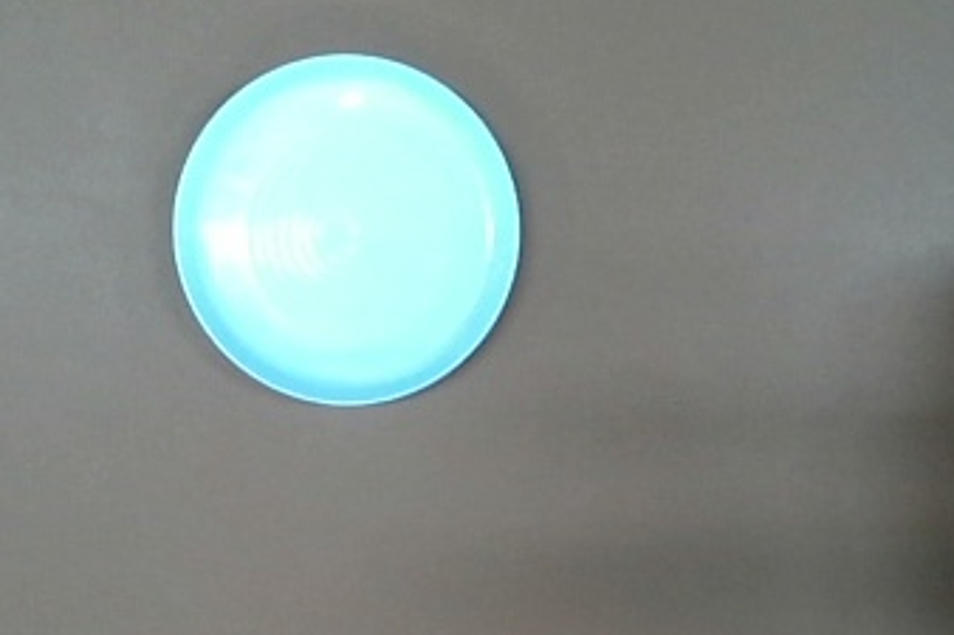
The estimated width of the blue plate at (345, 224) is 18.4 cm.
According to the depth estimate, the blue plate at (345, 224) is 59.6 cm from the camera.
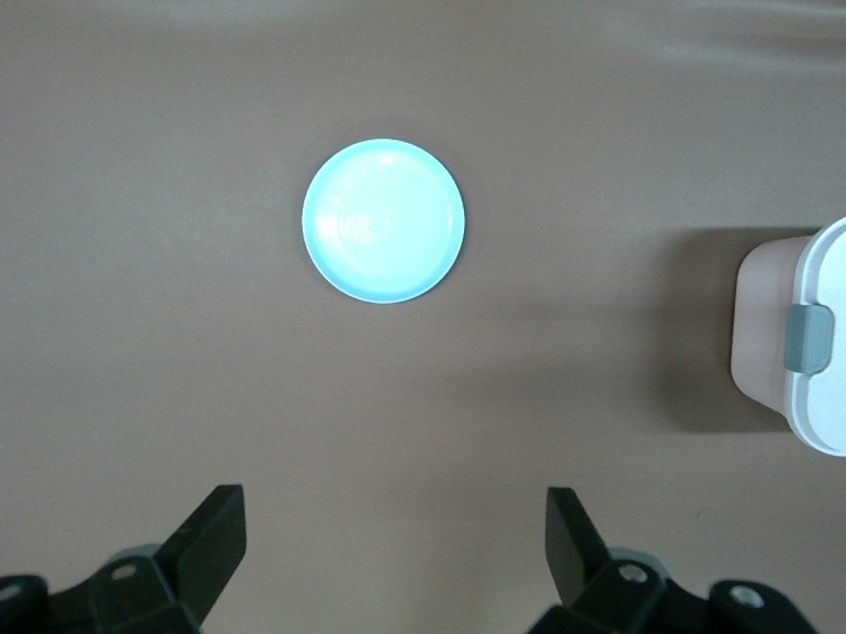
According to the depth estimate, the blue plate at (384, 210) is 59.5 cm from the camera.
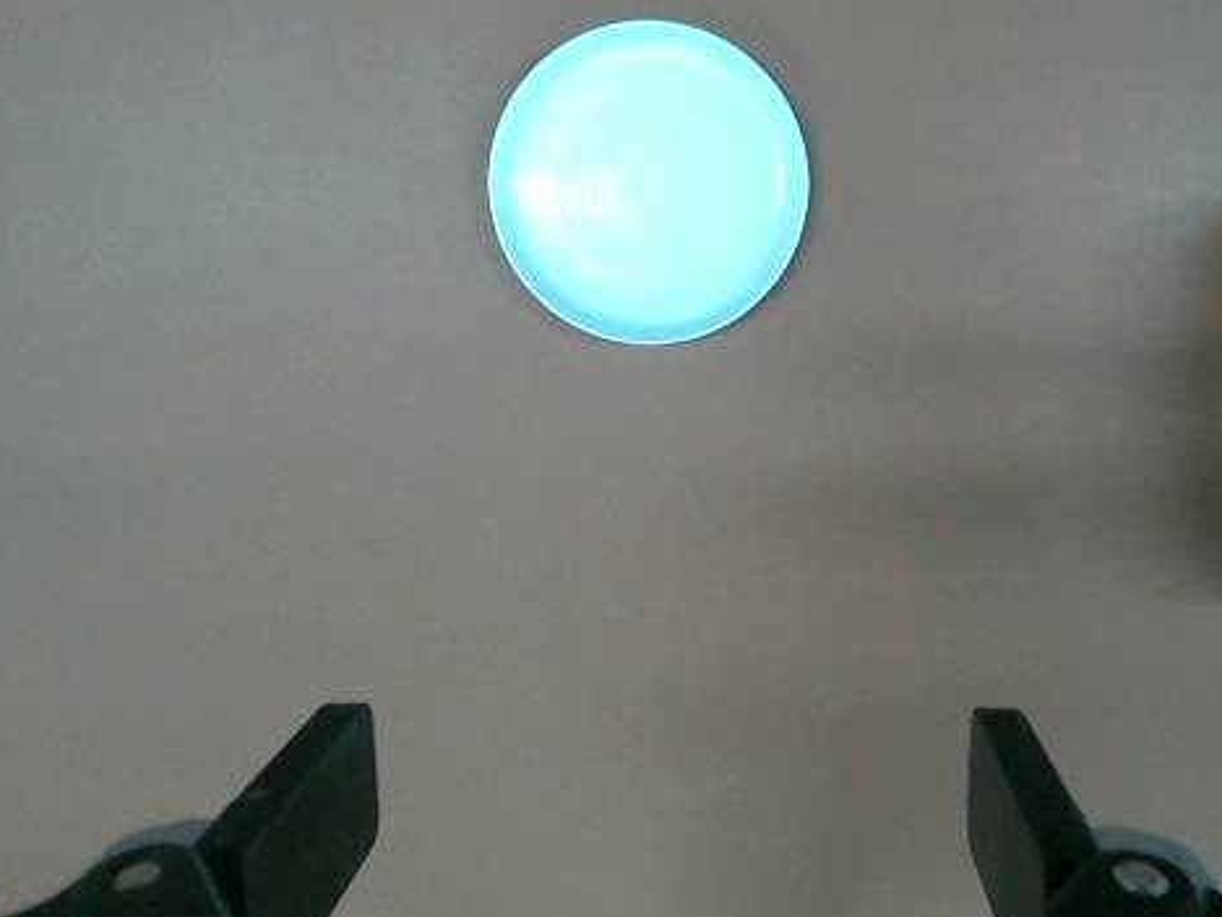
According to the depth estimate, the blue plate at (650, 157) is 59.4 cm from the camera.
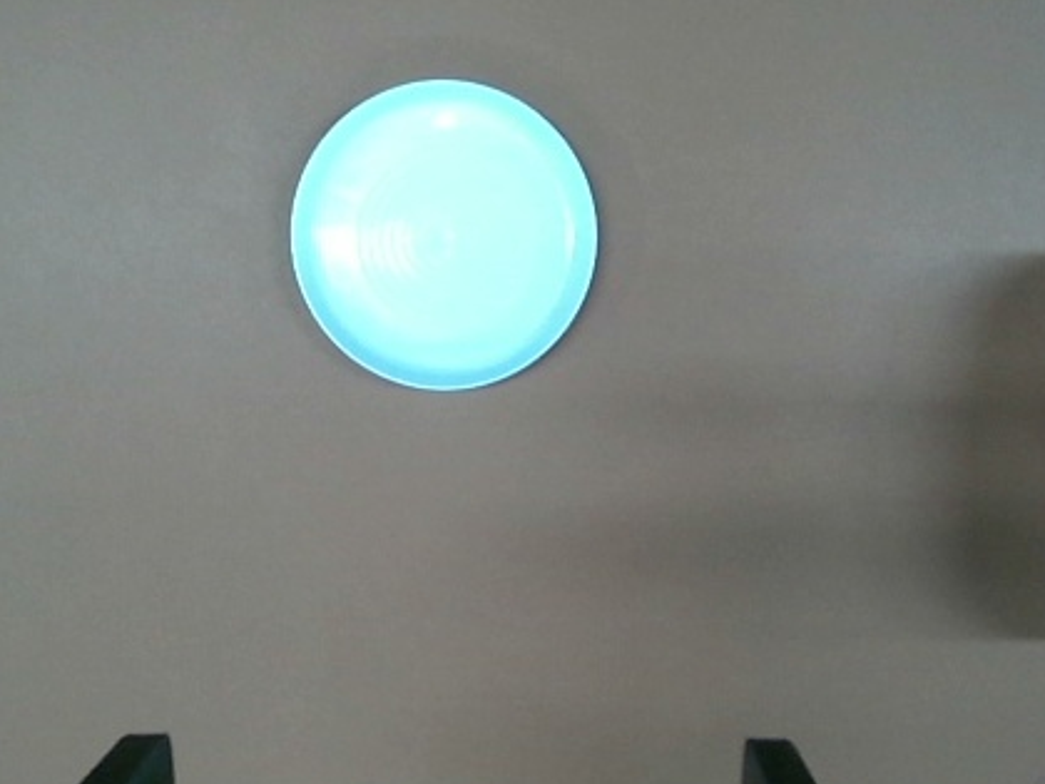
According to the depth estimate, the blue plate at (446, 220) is 59.3 cm from the camera.
